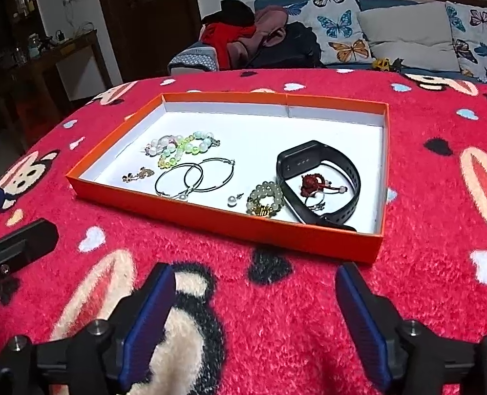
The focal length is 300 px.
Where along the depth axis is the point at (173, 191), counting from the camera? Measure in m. 0.273
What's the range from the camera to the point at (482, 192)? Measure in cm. 20.8
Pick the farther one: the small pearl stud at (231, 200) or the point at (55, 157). point at (55, 157)
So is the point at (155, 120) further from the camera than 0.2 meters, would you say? yep
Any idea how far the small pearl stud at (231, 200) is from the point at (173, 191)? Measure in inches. 2.5
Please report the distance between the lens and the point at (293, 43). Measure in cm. 134.6
